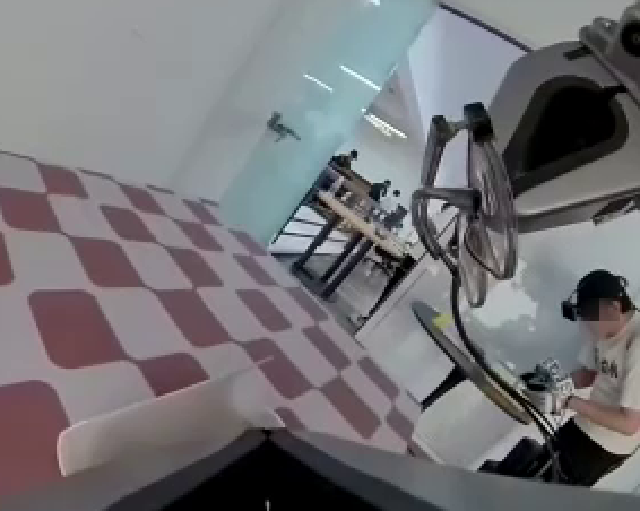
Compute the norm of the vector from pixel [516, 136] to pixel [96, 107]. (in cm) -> 117.2 cm
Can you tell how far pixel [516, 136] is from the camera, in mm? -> 148 mm
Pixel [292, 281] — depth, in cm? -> 66.0 cm
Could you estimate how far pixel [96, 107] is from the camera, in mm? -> 896 mm
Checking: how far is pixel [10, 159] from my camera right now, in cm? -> 33.4 cm
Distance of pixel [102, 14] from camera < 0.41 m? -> no
